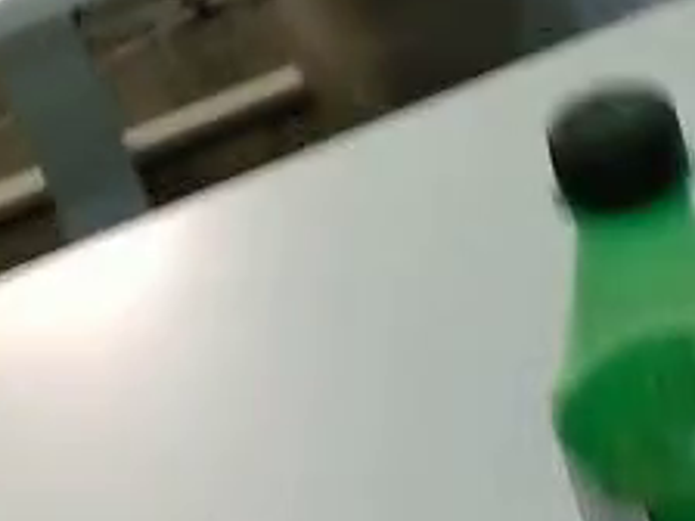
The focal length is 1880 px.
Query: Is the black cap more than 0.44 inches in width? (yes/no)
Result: yes
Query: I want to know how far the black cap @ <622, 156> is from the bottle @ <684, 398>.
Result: roughly 2.2 inches
